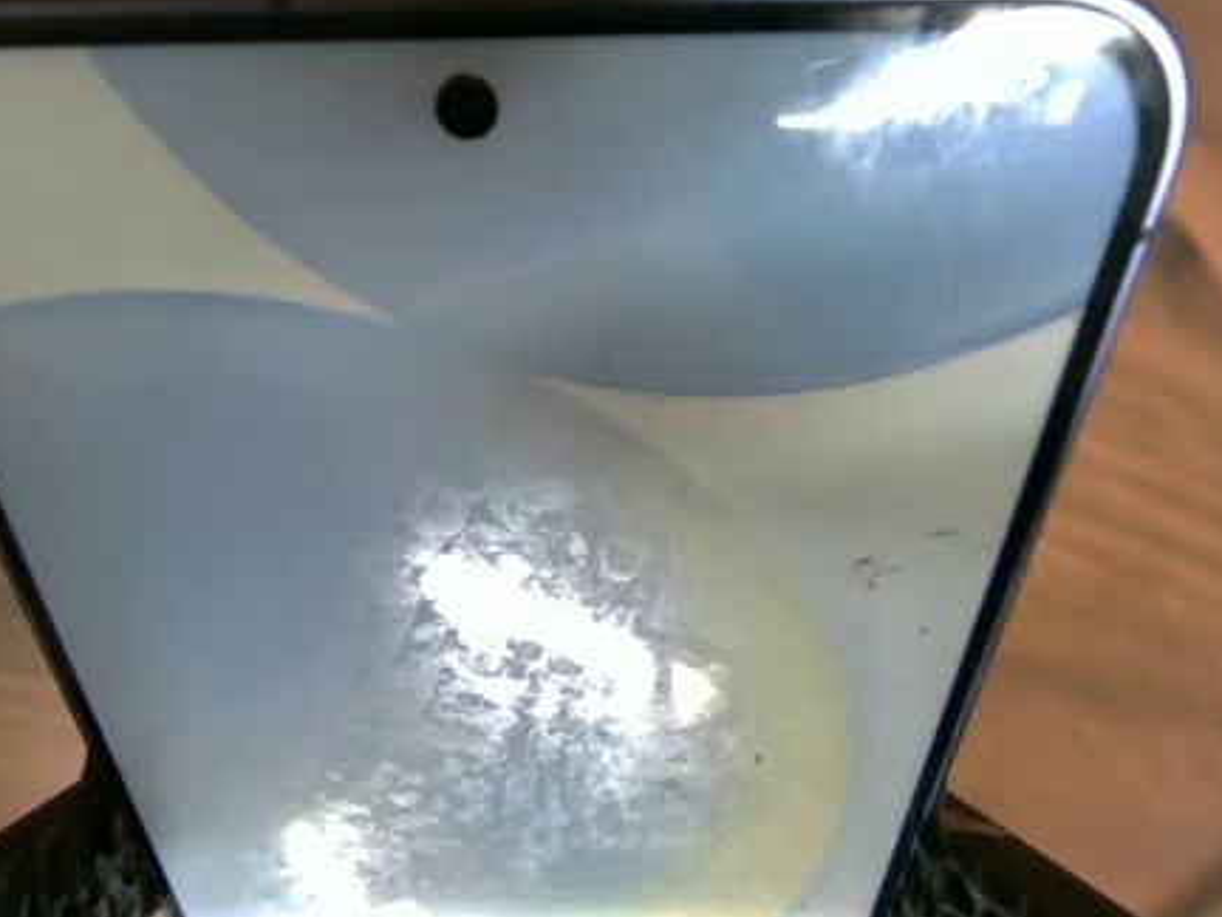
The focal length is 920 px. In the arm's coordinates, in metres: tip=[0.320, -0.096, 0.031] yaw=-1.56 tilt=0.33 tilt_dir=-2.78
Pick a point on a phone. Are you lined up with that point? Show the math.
Phone: pixel (507, 341)
Spot straight below the gripper: (522, 824)
Gap right in the picture ~ 0.000 m
Gap up in the picture ~ 0.055 m
Picture right, in the arm's axes = (cos(yaw), sin(yaw)) = (cos(-1.56), sin(-1.56)) = (0.011, -1.000)
Picture up, in the arm's axes = (-sin(yaw), cos(yaw)) = (1.000, 0.011)
Move = gap right * picture right + gap up * picture up = 0.000 * (0.011, -1.000) + 0.055 * (1.000, 0.011) = (0.055, 0.001) m
Goal = tip + move = (0.320, -0.096) + (0.055, 0.001) = (0.375, -0.095) m
Length of the move = sqrt(0.055**2 + 0.001**2) = 0.055 m
Lined up (within 0.02 m)? 0.055 >= 0.02, so no
